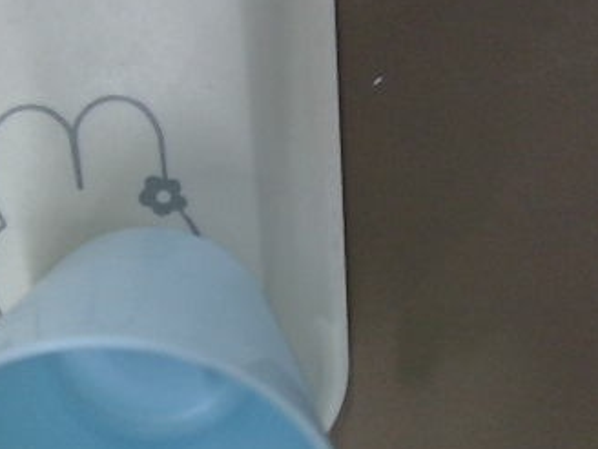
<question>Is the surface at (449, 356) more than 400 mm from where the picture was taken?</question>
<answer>No</answer>
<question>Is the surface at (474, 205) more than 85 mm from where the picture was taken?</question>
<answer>Yes</answer>
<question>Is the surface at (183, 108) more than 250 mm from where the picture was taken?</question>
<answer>No</answer>
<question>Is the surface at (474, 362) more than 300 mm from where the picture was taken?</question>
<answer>No</answer>
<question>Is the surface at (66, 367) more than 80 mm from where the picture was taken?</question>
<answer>Yes</answer>
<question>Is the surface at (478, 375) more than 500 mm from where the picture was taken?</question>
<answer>No</answer>
